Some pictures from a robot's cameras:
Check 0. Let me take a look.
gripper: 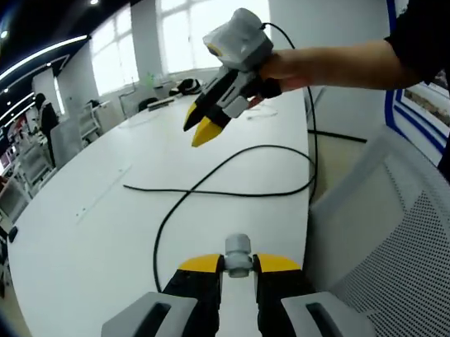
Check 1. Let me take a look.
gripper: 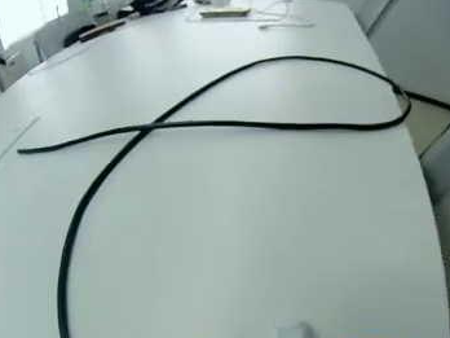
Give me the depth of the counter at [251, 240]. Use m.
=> It's roughly 0.175 m from the lens.
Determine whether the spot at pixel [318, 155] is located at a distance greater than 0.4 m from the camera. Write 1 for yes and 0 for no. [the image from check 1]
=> 0
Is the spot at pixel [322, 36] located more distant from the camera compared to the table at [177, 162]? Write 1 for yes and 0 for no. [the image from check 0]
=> 1
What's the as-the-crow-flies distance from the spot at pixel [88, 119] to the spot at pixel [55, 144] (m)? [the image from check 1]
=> They're about 0.058 m apart.
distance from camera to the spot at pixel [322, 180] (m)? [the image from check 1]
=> The camera is 0.210 m from the spot at pixel [322, 180].
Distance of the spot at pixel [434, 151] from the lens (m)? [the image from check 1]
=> I'd estimate 0.210 m.
